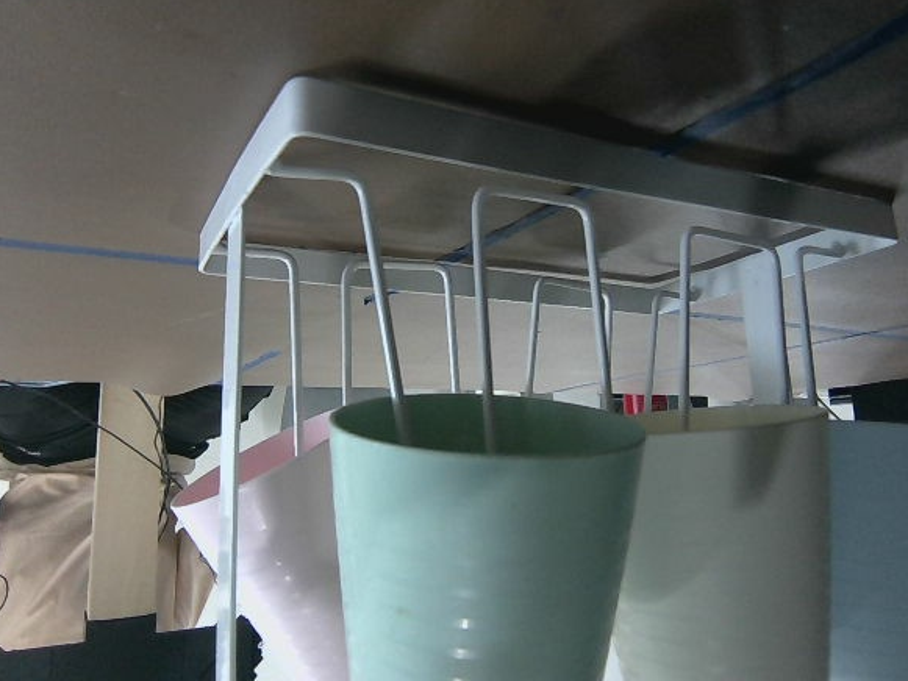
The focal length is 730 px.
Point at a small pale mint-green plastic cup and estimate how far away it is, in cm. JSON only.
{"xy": [482, 559], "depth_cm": 14.4}
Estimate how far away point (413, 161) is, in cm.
21.6
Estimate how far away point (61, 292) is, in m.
0.347
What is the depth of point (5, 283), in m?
0.325
